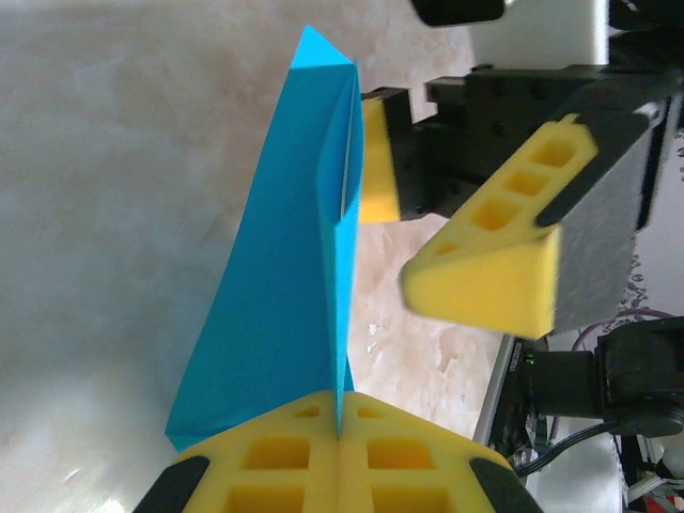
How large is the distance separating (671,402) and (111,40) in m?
0.424

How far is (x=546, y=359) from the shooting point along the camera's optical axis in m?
0.402

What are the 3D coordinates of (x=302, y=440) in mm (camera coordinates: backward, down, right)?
(-72, 31, -5)

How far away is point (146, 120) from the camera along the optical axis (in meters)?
0.150

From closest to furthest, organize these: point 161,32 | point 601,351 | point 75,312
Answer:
point 75,312
point 161,32
point 601,351

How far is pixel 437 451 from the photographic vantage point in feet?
0.221

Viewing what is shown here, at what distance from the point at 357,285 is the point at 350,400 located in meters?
0.149

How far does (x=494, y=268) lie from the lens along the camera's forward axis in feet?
0.331

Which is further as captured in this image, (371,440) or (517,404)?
(517,404)

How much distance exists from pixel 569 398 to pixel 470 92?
328 mm

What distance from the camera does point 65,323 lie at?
0.121m

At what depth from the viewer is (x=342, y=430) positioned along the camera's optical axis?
0.239ft

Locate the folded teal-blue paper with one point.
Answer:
(283, 299)

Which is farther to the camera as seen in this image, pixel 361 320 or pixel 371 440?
pixel 361 320

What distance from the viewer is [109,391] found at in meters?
0.127

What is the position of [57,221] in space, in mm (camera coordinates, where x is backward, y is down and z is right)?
(-123, -11, -82)

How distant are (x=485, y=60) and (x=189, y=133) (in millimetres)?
119

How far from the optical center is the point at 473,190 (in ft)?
0.591
